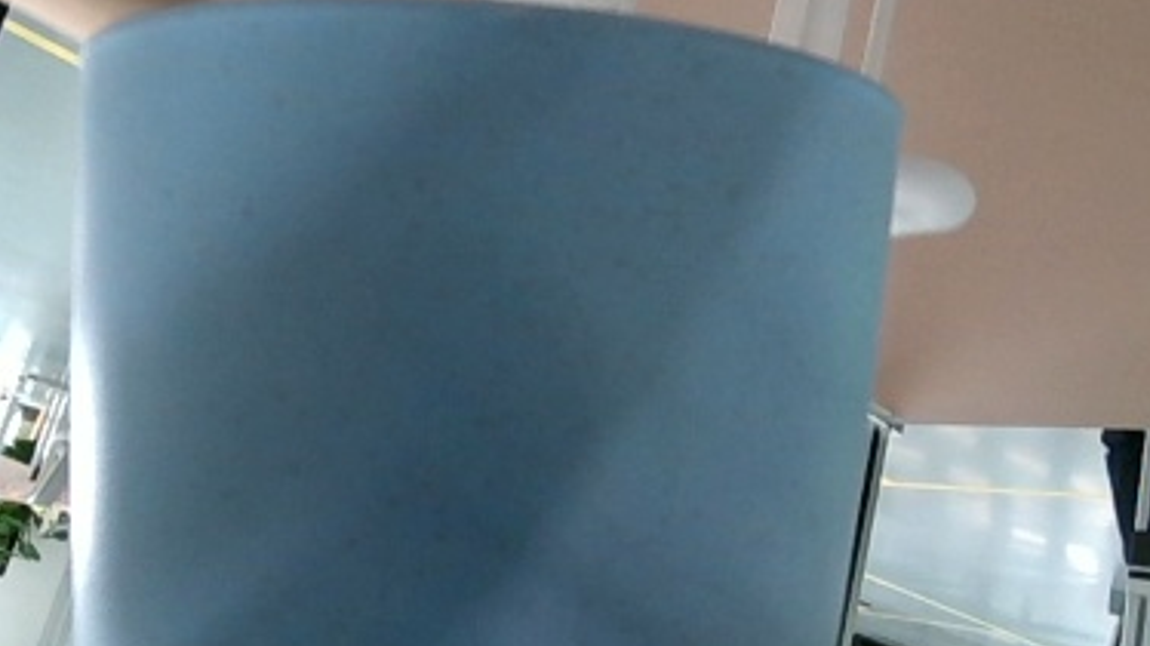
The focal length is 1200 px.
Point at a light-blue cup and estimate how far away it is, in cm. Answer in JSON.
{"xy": [478, 536], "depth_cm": 8.7}
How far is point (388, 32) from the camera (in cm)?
8.1
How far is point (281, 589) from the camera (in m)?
0.09
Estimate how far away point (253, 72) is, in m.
0.08
